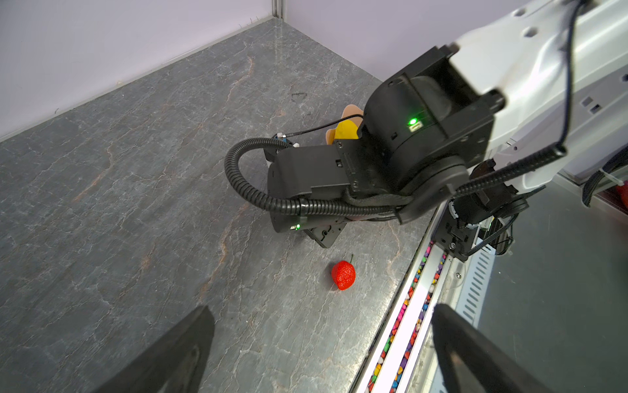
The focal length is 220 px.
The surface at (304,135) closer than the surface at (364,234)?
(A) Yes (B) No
B
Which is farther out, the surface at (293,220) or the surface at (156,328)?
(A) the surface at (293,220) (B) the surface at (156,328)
B
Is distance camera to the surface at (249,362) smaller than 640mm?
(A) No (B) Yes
B
